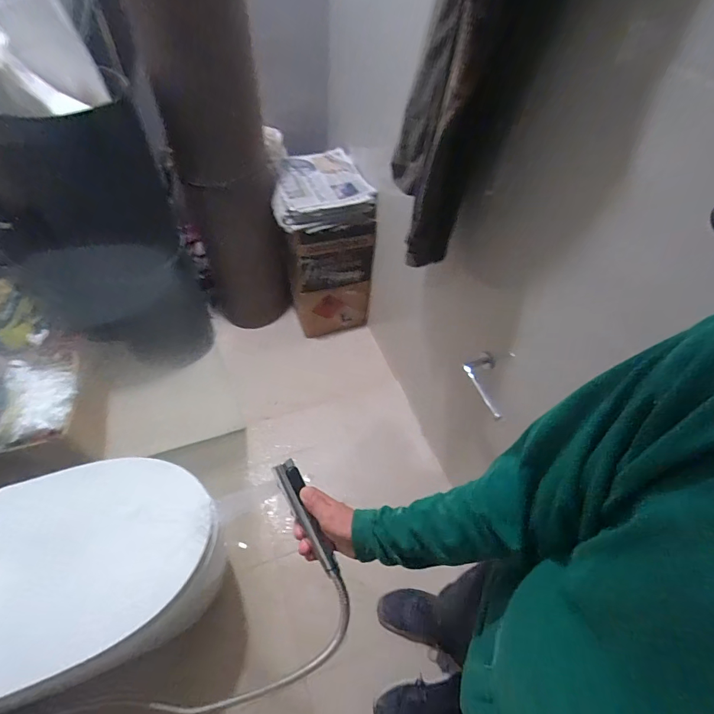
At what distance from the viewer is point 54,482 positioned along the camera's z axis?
0.850 m

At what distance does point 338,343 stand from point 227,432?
2.039ft

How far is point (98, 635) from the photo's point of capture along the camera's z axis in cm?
71.3

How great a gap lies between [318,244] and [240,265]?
41.7 cm

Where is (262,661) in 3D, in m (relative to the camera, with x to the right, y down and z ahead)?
(-0.263, 0.844, 1.094)

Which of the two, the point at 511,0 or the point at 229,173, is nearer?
the point at 511,0

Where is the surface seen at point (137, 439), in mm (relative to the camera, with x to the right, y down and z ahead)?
(-704, 265, 1265)

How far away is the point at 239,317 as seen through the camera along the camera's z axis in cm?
180.6

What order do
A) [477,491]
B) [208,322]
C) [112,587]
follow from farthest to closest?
[208,322] → [112,587] → [477,491]

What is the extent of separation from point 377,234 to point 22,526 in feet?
4.202

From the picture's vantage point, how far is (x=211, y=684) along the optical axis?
1.063 metres

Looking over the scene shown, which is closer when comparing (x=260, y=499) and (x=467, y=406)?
(x=260, y=499)

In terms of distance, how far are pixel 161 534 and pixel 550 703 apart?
0.769m

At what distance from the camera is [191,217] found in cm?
146.0

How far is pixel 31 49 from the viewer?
923 millimetres

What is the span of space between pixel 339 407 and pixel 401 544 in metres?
1.079

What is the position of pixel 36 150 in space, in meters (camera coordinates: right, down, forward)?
(-0.957, -0.618, 1.179)

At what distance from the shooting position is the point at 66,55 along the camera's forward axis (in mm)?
950

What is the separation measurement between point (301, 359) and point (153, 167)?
852 mm

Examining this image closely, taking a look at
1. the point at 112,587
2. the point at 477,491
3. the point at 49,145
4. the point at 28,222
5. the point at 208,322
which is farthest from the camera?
the point at 208,322

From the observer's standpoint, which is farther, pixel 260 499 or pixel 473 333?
pixel 473 333

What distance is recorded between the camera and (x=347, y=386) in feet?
5.276

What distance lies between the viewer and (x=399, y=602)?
43.32 inches
